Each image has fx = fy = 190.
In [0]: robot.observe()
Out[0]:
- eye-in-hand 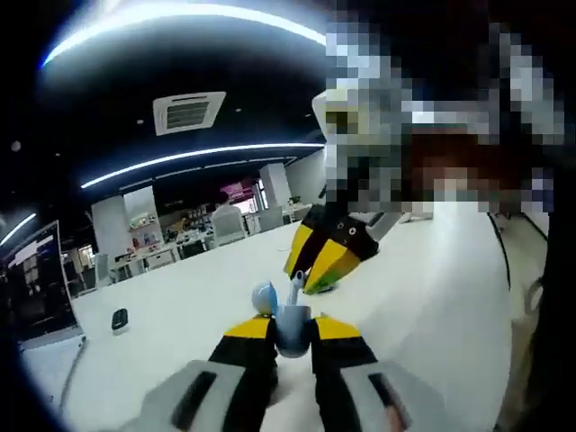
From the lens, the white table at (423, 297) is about 17.7 cm away.
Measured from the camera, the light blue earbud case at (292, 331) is 9.9 cm away.
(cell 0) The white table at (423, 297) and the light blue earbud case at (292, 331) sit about 17.8 cm from each other.
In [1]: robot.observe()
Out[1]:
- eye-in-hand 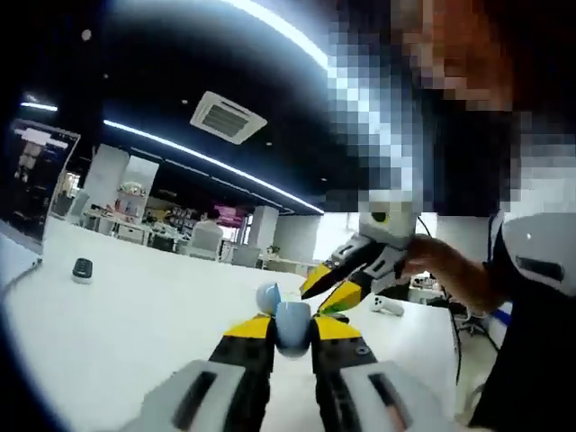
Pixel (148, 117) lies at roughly 208.1 cm from the camera.
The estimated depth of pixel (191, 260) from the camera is 86.7 cm.
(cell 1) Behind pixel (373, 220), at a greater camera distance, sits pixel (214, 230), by 226.0 cm.
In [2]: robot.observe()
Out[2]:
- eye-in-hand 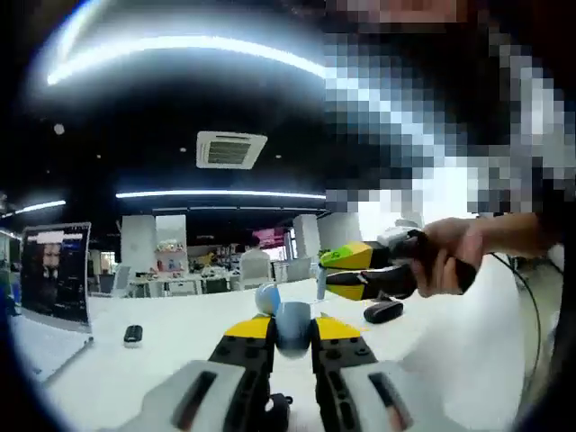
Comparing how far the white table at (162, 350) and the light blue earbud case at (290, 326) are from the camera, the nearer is the light blue earbud case.
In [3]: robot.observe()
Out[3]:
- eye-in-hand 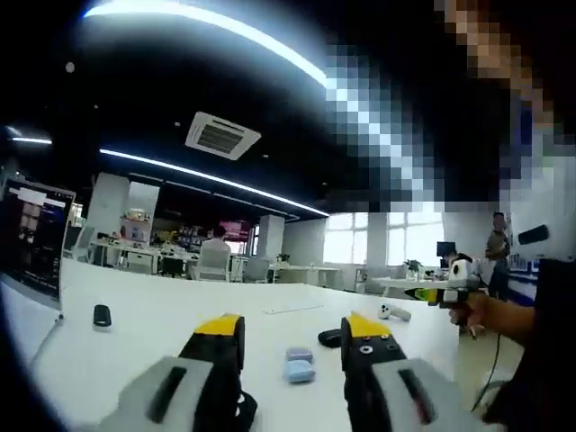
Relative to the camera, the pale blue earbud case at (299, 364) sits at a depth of 25.0 cm.
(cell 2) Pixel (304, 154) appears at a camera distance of 305.2 cm.
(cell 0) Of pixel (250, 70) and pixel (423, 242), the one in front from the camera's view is pixel (423, 242).
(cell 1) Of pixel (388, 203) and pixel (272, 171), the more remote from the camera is pixel (272, 171).
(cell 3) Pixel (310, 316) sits 60.8 cm from the camera.
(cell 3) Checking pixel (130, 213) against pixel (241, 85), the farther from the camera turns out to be pixel (130, 213).
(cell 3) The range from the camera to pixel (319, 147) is 271.2 cm.
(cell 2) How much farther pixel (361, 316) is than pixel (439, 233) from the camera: 20.8 cm.
